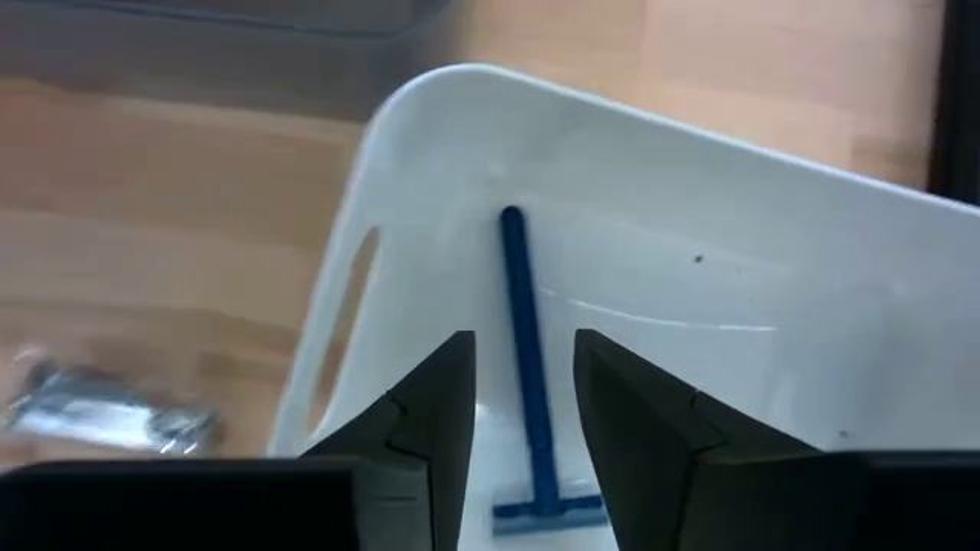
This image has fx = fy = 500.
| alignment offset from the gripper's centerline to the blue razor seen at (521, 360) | right by 0.2 centimeters and down by 4.1 centimeters |
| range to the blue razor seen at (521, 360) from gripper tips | 8.1 centimeters |
